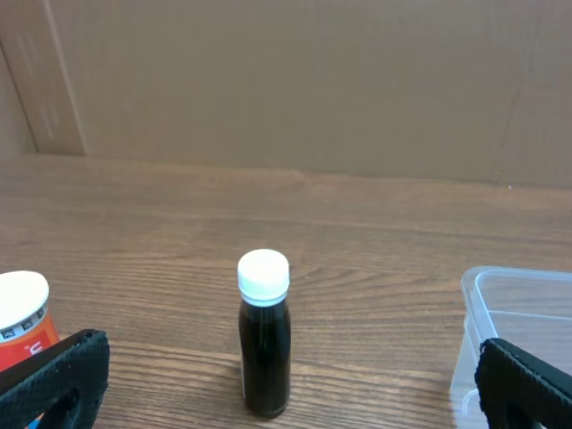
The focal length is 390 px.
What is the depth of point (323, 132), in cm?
59.3
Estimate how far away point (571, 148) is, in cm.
55.9
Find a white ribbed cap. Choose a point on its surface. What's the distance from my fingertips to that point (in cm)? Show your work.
Where the fingertips would meet: at (288, 352), depth ≈ 9.5 cm
White ribbed cap: at (262, 263), depth ≈ 22.2 cm
Forward = object depth - fingertip depth = 22.2 - 9.5 = 12.7 cm
Right of the fingertips ≈ -1.6 cm
Down from the fingertips ≈ -0.6 cm
Straight-line distance = √(forward² + right² + down²) = √(12.7² + (-1.6)² + (-0.6)²) = 12.8 cm
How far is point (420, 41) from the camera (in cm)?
51.4
